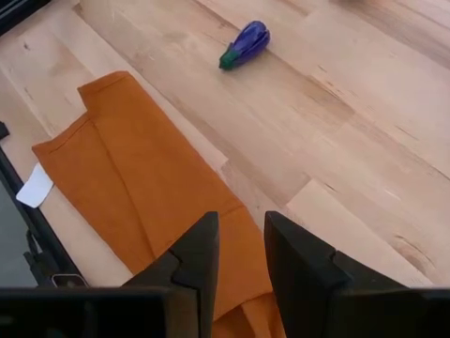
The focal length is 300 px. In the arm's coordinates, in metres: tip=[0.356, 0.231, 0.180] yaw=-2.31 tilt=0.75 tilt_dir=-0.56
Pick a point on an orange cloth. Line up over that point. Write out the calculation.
Orange cloth: at (124, 165)
Where the gripper would land: (262, 265)
Error right in the picture ≈ -0.151 m
Error up in the picture ≈ 0.111 m
Picture right, in the arm's axes = (cos(yaw), sin(yaw)) = (cos(-2.31), sin(-2.31)) = (-0.674, -0.739)
Picture up, in the arm's axes = (-sin(yaw), cos(yaw)) = (0.739, -0.674)
Move = error right × picture right + error up × picture up = -0.151 × (-0.674, -0.739) + 0.111 × (0.739, -0.674) = (0.184, 0.037) m
Target = tip + move = (0.356, 0.231) + (0.184, 0.037) = (0.540, 0.268) m
Length of the move = √(0.184² + 0.037²) = 0.188 m
Lined up before moving (within 0.02 m)? 0.188 ≥ 0.02, so no
